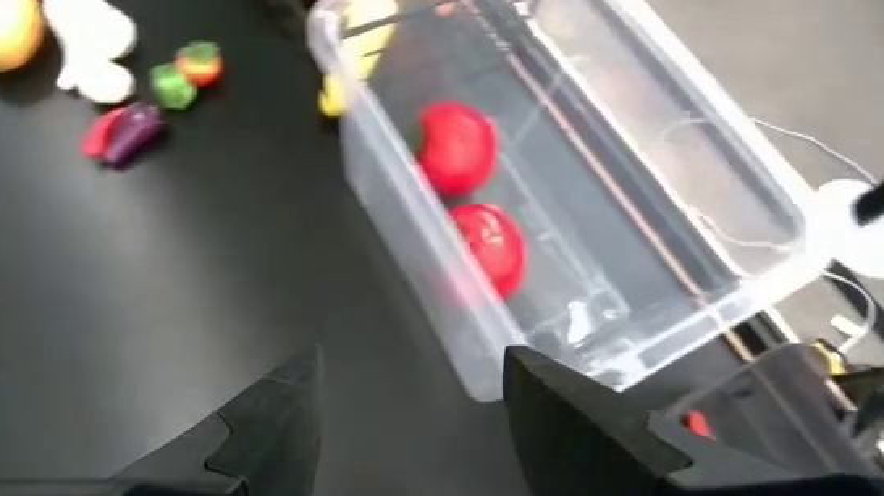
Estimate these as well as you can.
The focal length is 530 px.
[request] Tell me how much farther the gripper must advance to line up with the red tomato seen at 493,236. Measure in m. Digits only.
[reply] 0.236
[request] Would you say the red tomato seen at 493,236 is left or right of the gripper?
[reply] right
